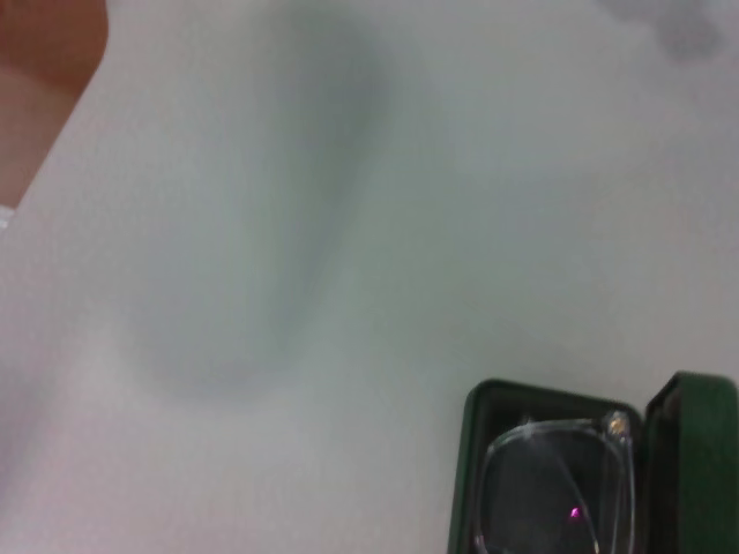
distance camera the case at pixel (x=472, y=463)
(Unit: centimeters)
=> 25.6
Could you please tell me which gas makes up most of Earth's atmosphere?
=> Nitrogen
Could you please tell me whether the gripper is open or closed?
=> Can't tell from this view
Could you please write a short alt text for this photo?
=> A pair of clear-framed glasses rests in an open dark green case on a pale surface.
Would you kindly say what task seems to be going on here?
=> It may be putting glasses into a case or taking them out, though the photo doesn't show which.
